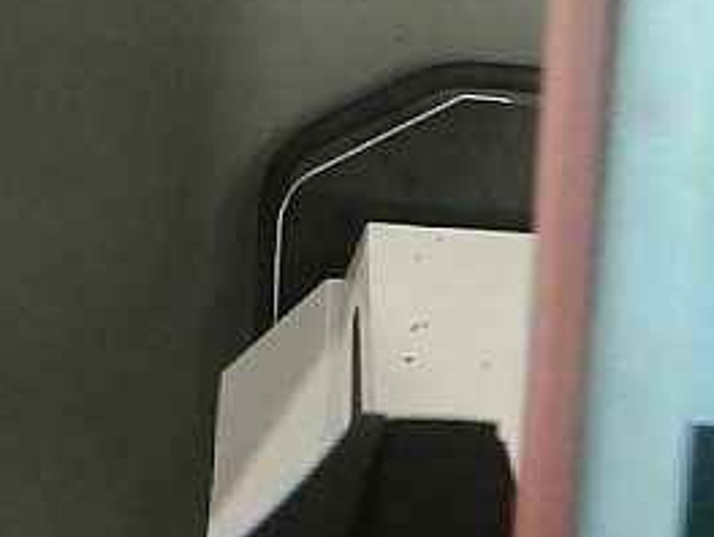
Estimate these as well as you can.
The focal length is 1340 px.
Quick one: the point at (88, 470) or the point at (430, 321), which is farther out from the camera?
The point at (88, 470).
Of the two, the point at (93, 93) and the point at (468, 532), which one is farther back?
The point at (93, 93).
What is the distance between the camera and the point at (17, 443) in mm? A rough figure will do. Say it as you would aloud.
One thousand one hundred thirty-eight millimetres.
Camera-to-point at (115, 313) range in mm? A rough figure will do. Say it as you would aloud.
One thousand fifty-one millimetres.
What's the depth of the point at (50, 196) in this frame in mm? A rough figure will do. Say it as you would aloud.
Nine hundred fifty-two millimetres.
